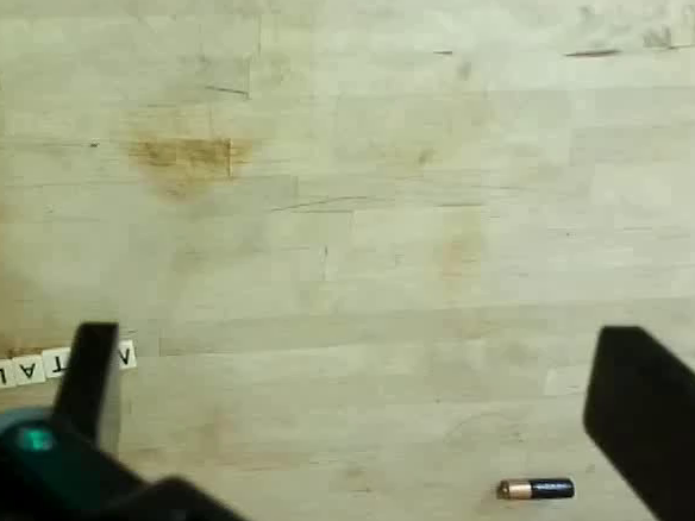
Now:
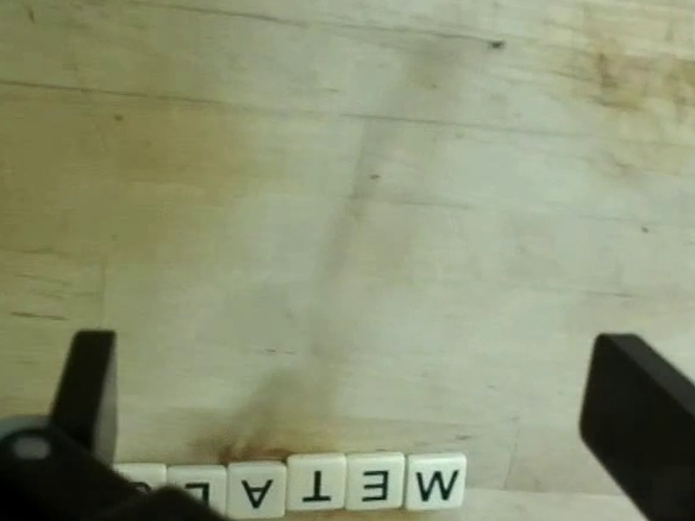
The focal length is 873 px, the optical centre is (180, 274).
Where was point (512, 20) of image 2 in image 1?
[98, 133]
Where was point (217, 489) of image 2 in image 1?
[8, 370]
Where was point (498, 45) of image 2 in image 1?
[94, 145]
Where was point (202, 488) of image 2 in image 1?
[0, 370]
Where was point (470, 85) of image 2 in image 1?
[86, 164]
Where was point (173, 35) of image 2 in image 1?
out of view
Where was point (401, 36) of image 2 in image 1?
[47, 147]
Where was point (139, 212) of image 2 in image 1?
out of view
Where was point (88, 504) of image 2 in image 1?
on the gripper
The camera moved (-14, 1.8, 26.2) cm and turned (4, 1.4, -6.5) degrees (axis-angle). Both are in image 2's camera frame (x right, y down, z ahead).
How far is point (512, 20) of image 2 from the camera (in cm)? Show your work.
In image 1: (98, 133)
Lens distortion: small
With the camera's turn undone = (98, 133) rotated by (-4, -1.4, 6.5) degrees = (90, 185)
Disparity in x = 90 - 512 = -422 px
Pixels from centre = 90 - 180 = -90 px
Depth = (focal length × move right - pixels from centre × move ahead) / disparity = (873 × (-14) - (-90) × 26.2) / (-422) = (-12222 - (-2358)) / (-422) = -9864 / (-422) = 23.4 cm
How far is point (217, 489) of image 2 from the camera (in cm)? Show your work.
In image 1: (8, 370)
Lens distortion: small
With the camera's turn undone = (8, 370) rotated by (-4, -1.4, 6.5) degrees = (-29, 411)
Disparity in x = -29 - 217 = -246 px
Pixels from centre = -29 - 180 = -209 px
Depth = (focal length × move right - pixels from centre × move ahead) / disparity = (873 × (-14) - (-209) × 26.2) / (-246) = (-12222 - (-5475.8)) / (-246) = -6746.2 / (-246) = 27.4 cm
